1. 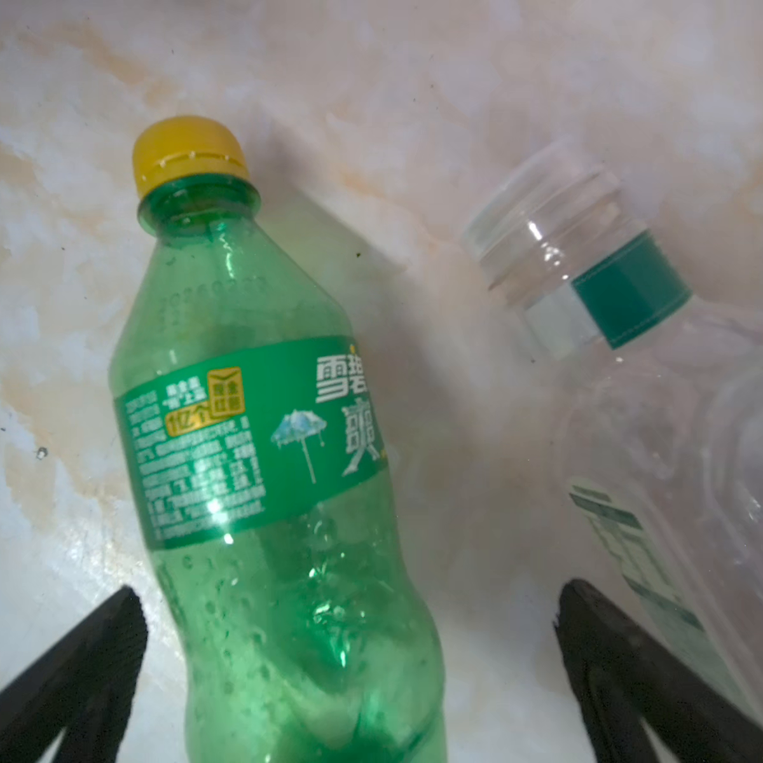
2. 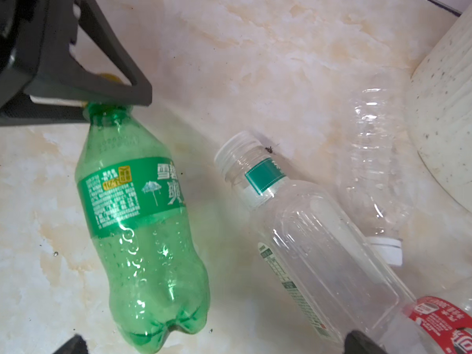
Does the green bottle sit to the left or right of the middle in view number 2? left
